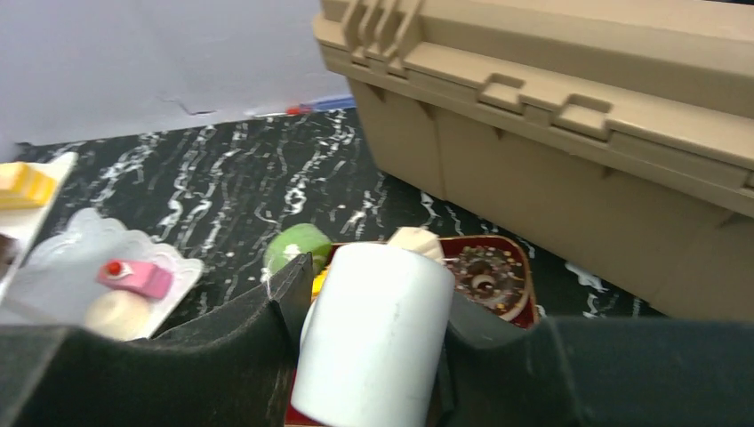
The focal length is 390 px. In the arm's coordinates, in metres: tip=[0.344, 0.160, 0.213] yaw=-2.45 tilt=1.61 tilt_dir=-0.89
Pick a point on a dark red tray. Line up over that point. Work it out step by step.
Dark red tray: at (453, 244)
Spot straight below the gripper: (422, 410)
Offset right in the image ≈ 0.044 m
Offset up in the image ≈ 0.135 m
Image right, in the arm's axes = (cos(yaw), sin(yaw)) = (cos(-2.45), sin(-2.45)) = (-0.770, -0.638)
Image up, in the arm's axes = (-sin(yaw), cos(yaw)) = (0.638, -0.770)
Move = offset right × image right + offset up × image up = 0.044 × (-0.770, -0.638) + 0.135 × (0.638, -0.770) = (0.052, -0.132) m
Goal = tip + move = (0.344, 0.160) + (0.052, -0.132) = (0.396, 0.028) m
Length of the move = √(0.052² + (-0.132)²) = 0.142 m
Lined up to begin with (within 0.02 m)? 0.142 ≥ 0.02, so no
